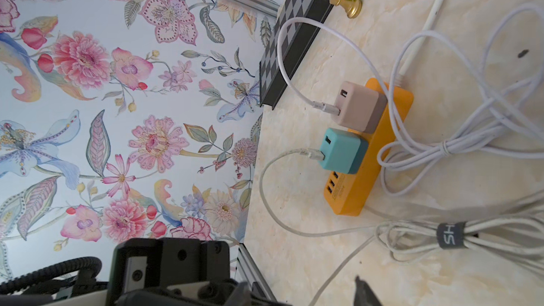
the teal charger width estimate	1.9 inches
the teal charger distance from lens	10.4 inches
